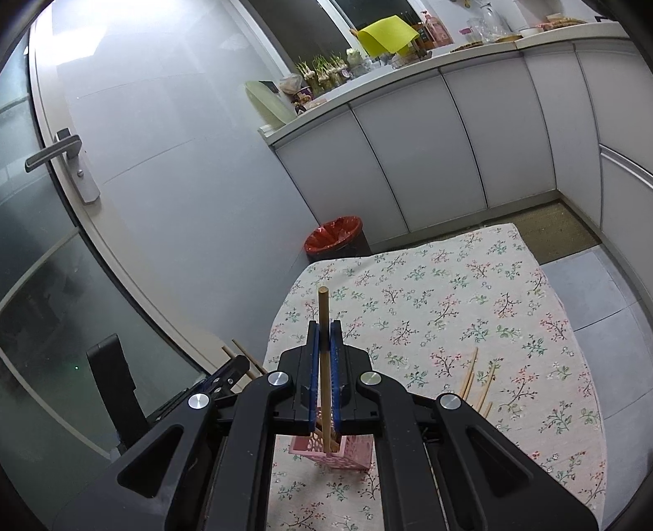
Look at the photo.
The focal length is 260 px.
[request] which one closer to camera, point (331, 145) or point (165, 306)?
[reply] Point (165, 306).
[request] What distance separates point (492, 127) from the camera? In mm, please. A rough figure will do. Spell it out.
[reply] Seven hundred sixty millimetres.
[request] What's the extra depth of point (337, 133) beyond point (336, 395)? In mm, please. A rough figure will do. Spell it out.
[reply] Eight hundred ninety-four millimetres.
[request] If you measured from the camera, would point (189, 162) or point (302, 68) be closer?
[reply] Point (189, 162).
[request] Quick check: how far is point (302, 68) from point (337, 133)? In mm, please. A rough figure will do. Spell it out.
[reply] Seven hundred ninety-six millimetres.
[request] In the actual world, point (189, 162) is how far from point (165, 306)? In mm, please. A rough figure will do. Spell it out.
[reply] Four hundred ninety-four millimetres.
